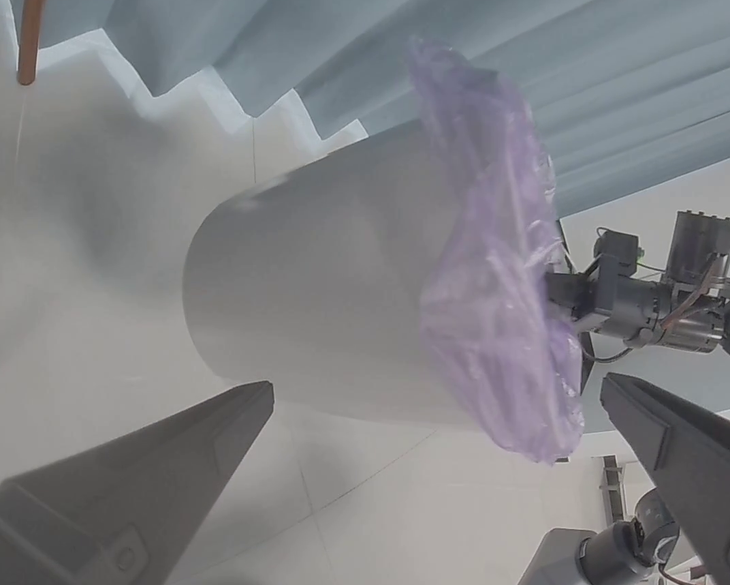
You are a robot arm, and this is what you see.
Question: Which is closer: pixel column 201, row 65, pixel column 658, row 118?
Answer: pixel column 201, row 65

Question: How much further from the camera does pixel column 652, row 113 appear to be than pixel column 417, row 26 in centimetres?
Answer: 30.0 centimeters

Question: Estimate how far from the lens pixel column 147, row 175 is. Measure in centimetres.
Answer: 49.5 centimeters

